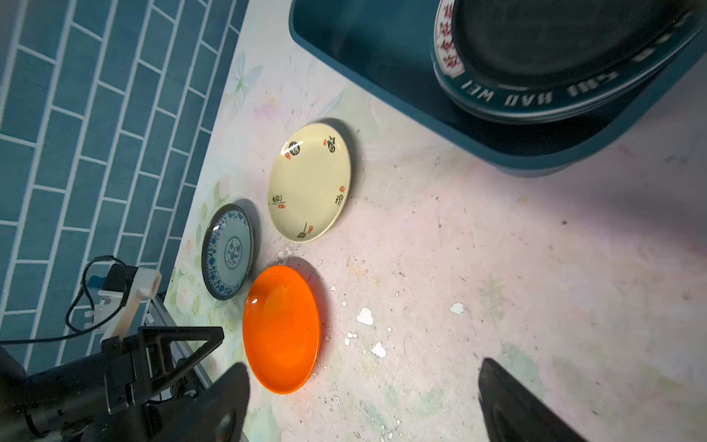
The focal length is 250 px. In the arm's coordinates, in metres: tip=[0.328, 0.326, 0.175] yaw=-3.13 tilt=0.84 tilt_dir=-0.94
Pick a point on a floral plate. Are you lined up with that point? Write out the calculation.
Floral plate: at (228, 251)
Going straight down, the gripper lands at: (454, 319)
Error right in the picture ≈ -0.375 m
Error up in the picture ≈ 0.075 m
Picture right, in the arm's axes = (cos(yaw), sin(yaw)) = (cos(-3.13), sin(-3.13)) = (-1.000, -0.012)
Picture up, in the arm's axes = (-sin(yaw), cos(yaw)) = (0.012, -1.000)
Move = error right × picture right + error up × picture up = -0.375 × (-1.000, -0.012) + 0.075 × (0.012, -1.000) = (0.376, -0.070) m
Target = tip + move = (0.328, 0.326) + (0.376, -0.070) = (0.704, 0.256) m
Length of the move = √(0.376² + (-0.070)²) = 0.382 m
Lined up (within 0.02 m)? 0.382 ≥ 0.02, so no
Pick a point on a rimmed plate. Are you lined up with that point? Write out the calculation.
Rimmed plate: at (536, 98)
Going straight down, the gripper lands at: (454, 319)
Error right in the picture ≈ 0.075 m
Error up in the picture ≈ 0.155 m
Picture right, in the arm's axes = (cos(yaw), sin(yaw)) = (cos(-3.13), sin(-3.13)) = (-1.000, -0.012)
Picture up, in the arm's axes = (-sin(yaw), cos(yaw)) = (0.012, -1.000)
Move = error right × picture right + error up × picture up = 0.075 × (-1.000, -0.012) + 0.155 × (0.012, -1.000) = (-0.073, -0.156) m
Target = tip + move = (0.328, 0.326) + (-0.073, -0.156) = (0.255, 0.170) m
Length of the move = √((-0.073)² + (-0.156)²) = 0.172 m
Lined up (within 0.02 m)? 0.172 ≥ 0.02, so no
